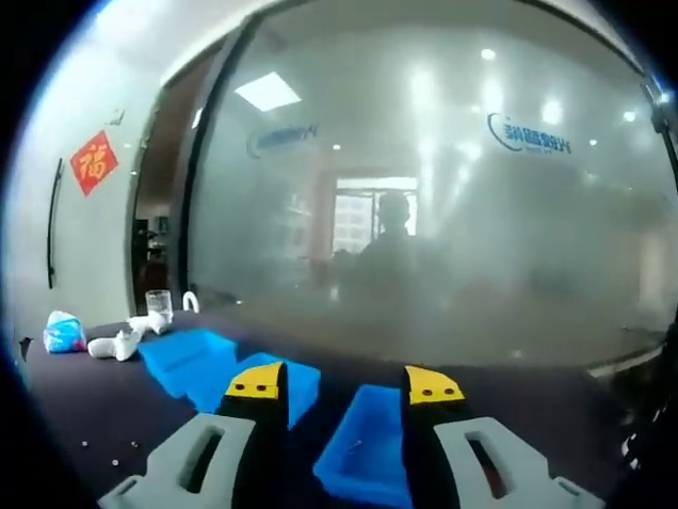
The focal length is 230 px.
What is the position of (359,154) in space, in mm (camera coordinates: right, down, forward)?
(45, -228, 477)

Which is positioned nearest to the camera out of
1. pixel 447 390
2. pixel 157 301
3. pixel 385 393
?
pixel 447 390

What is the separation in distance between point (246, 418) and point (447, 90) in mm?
632

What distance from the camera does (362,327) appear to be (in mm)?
489

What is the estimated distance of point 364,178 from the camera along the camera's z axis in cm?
47.6

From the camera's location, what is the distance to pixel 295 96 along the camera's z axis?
0.54 metres

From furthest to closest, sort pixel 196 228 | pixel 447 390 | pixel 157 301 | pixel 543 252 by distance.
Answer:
pixel 196 228, pixel 157 301, pixel 543 252, pixel 447 390

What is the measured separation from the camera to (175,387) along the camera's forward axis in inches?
9.00

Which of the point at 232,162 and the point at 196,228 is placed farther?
the point at 196,228

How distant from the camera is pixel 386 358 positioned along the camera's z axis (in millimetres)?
465

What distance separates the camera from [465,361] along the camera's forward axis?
401mm

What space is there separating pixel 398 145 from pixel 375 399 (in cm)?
47.9

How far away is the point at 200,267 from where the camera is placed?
2.282 feet

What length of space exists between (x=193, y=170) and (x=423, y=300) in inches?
34.27

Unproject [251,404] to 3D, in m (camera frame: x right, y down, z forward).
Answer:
(-0.032, 0.054, 0.064)

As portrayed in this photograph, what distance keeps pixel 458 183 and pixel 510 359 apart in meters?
0.41

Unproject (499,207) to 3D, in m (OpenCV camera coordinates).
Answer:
(0.328, -0.100, 0.374)

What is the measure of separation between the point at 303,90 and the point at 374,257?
0.52 m

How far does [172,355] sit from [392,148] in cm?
61.7

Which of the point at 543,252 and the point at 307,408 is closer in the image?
the point at 307,408

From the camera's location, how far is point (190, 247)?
2.324ft

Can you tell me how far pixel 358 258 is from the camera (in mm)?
487

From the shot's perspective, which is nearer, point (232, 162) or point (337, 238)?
point (337, 238)
